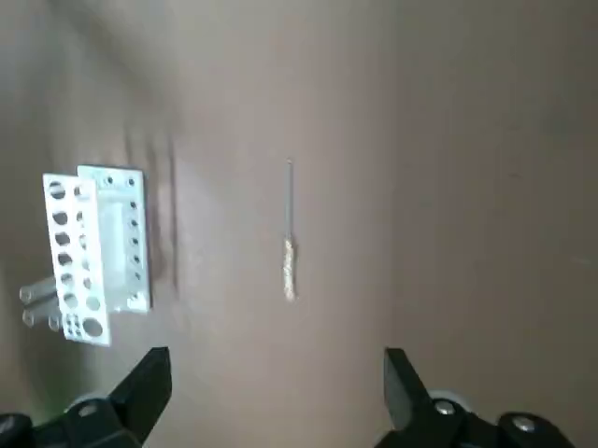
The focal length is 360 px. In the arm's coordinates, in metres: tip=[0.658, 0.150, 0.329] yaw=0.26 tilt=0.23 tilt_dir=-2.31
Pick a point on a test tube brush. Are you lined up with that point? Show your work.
Test tube brush: pixel (289, 245)
Going straight down, the gripper lands at: (343, 208)
Error right in the image ≈ -0.073 m
Error up in the image ≈ -0.053 m
Image right, in the arm's axes = (cos(yaw), sin(yaw)) = (cos(0.26), sin(0.26)) = (0.966, 0.257)
Image up, in the arm's axes = (-sin(yaw), cos(yaw)) = (-0.257, 0.966)
Move = error right × image right + error up × image up = -0.073 × (0.966, 0.257) + (-0.053) × (-0.257, 0.966) = (-0.057, -0.070) m
Target = tip + move = (0.658, 0.150) + (-0.057, -0.070) = (0.601, 0.080) m
Distance to move = √((-0.057)² + (-0.070)²) = 0.090 m
Lined up (within 0.02 m)? 0.090 ≥ 0.02, so no
